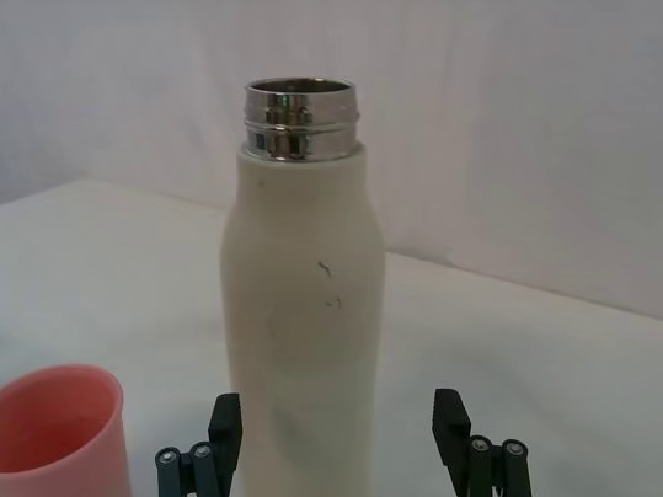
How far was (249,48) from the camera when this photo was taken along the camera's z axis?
50.5 cm

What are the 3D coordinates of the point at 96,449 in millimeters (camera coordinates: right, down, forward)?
(-103, 88, 207)

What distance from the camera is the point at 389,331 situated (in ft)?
1.363

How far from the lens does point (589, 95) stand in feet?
1.256

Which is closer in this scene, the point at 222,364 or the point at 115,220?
the point at 222,364

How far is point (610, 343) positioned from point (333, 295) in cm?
33.2

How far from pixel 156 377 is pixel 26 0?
576 millimetres

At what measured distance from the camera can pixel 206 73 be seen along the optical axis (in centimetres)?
54.3

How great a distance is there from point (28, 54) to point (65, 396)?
0.628 metres

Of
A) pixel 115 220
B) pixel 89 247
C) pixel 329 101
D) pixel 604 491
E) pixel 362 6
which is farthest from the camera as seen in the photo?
pixel 115 220

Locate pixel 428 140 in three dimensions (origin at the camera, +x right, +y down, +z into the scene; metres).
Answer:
(0.091, -0.102, 0.460)

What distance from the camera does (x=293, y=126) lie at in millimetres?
159

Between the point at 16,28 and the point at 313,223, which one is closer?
the point at 313,223

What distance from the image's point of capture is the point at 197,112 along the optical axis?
57.4 cm

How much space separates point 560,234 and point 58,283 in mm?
483

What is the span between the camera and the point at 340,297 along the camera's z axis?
0.174m

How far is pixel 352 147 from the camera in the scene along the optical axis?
0.563 ft

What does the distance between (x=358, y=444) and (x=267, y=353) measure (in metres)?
0.071

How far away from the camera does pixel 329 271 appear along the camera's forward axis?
0.558 feet

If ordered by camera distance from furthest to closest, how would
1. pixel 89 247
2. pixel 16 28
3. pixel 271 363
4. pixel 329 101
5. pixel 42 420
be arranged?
pixel 16 28
pixel 89 247
pixel 42 420
pixel 271 363
pixel 329 101

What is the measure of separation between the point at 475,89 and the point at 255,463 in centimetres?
34.9

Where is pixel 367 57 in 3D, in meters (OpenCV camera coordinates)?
(0.033, -0.178, 0.452)

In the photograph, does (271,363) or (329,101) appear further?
(271,363)
